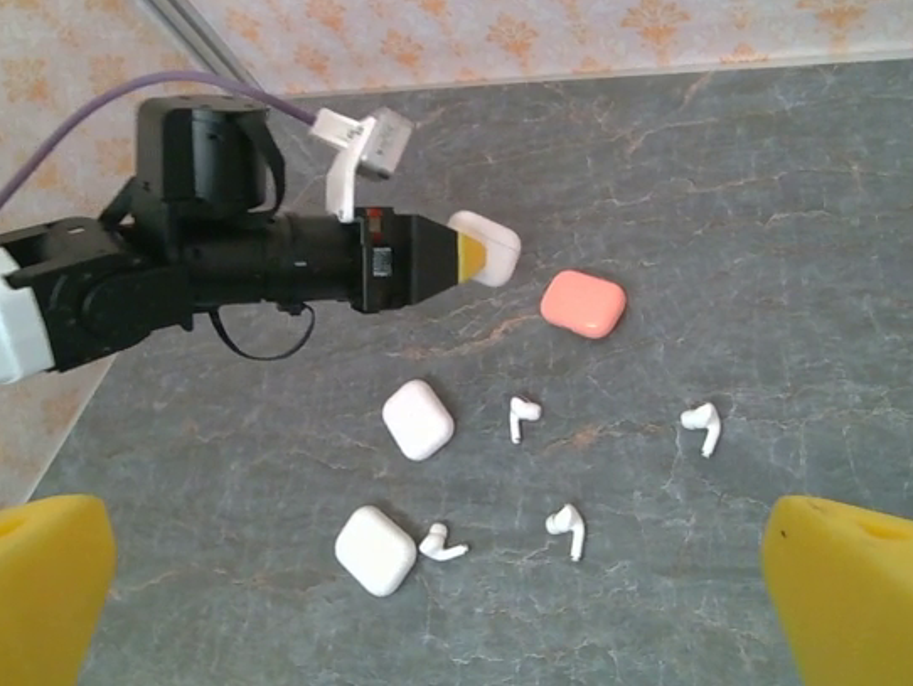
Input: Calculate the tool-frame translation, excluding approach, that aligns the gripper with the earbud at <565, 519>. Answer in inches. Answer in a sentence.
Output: In the gripper frame, pointing the fingers straight at the earbud at <565, 519> calls for a shift of 3.2 in right and 9.6 in down.
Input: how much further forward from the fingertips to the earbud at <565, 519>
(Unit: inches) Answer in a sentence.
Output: Along the tool axis, the earbud at <565, 519> sits beyond the tool tip by 9.2 in.
